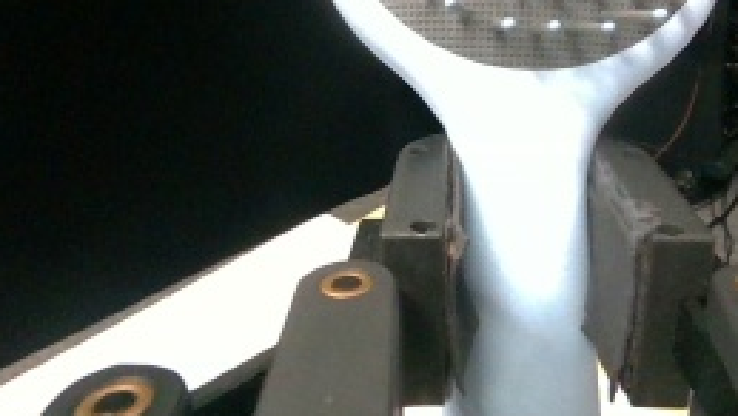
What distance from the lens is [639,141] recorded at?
1.405 metres

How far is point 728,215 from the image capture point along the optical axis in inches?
53.86

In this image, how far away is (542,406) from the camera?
0.081 metres

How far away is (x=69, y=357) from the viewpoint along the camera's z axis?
408mm

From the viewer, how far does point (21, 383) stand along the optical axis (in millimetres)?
396

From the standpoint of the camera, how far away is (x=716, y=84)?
49.27 inches

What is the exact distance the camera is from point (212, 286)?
0.441 m
